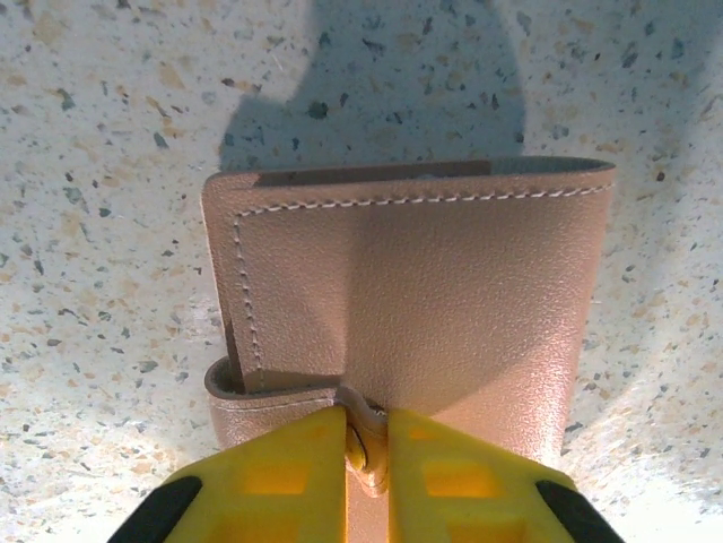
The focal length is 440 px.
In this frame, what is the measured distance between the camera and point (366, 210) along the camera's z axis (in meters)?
0.08

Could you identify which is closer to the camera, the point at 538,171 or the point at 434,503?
the point at 434,503

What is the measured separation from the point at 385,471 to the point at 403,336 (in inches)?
1.20

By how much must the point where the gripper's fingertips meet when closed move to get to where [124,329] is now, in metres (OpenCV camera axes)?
(-0.055, -0.021, 0.006)

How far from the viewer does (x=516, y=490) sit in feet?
0.20

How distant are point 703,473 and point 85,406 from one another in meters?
0.18

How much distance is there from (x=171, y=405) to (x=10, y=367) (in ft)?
0.12

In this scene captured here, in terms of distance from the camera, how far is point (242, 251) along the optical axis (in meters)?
0.08

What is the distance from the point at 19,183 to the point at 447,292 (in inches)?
3.35

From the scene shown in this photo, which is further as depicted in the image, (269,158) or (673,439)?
(673,439)

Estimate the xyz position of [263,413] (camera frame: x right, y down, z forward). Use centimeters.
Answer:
(-2.0, 2.9, 8.9)

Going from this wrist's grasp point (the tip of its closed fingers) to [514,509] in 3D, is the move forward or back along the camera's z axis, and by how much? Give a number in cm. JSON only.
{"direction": "back", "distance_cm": 3.7}

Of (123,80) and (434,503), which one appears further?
(123,80)

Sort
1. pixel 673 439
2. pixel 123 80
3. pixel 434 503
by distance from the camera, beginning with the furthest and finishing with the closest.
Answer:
pixel 673 439, pixel 123 80, pixel 434 503

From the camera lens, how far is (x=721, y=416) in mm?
130

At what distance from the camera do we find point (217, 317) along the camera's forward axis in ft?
0.33

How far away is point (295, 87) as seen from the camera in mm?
83

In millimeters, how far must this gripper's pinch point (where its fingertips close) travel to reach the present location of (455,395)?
20

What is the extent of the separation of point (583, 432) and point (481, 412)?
0.05 m

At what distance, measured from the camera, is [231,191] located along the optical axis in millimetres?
74

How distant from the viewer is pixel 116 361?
0.10 m

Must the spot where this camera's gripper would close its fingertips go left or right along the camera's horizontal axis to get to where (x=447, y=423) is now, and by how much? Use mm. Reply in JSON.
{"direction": "right", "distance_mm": 18}

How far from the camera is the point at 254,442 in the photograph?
0.07m

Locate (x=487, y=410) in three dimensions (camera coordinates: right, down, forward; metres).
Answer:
(0.027, 0.030, 0.096)

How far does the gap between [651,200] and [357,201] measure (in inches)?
2.81

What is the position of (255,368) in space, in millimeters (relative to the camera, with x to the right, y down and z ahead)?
(-21, 19, 87)

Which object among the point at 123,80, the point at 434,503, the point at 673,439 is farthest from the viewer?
the point at 673,439
